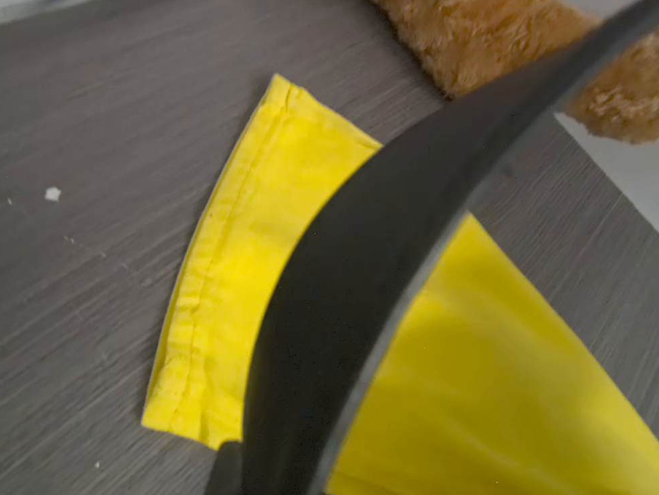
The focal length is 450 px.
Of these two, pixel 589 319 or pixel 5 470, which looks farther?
pixel 589 319

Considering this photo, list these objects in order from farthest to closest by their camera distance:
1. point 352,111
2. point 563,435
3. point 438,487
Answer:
point 352,111, point 563,435, point 438,487

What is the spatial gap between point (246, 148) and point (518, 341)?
0.185 m

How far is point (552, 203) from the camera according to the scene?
39.8cm

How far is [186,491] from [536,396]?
18.2cm

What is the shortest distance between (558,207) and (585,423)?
0.184 metres

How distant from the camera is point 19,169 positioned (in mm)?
208

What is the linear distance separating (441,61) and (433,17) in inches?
1.22

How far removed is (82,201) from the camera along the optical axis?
0.715 feet

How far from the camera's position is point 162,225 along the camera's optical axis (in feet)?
0.771

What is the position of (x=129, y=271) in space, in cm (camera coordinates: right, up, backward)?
(-10.2, -1.1, -21.8)

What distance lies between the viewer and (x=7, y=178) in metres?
0.204

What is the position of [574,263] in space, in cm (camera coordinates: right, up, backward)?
(17.8, -0.9, -38.1)

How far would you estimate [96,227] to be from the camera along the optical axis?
21.6 centimetres

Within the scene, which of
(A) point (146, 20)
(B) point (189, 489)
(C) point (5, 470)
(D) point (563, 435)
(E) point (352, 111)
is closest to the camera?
(C) point (5, 470)

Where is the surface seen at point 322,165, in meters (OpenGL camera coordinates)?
(-0.007, 0.050, -0.292)

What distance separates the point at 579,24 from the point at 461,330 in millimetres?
212

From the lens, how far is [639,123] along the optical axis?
342 millimetres

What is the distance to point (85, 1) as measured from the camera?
0.883 feet

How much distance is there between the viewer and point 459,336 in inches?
10.55

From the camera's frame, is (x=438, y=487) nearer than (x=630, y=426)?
Yes

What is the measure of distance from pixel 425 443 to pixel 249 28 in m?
0.275
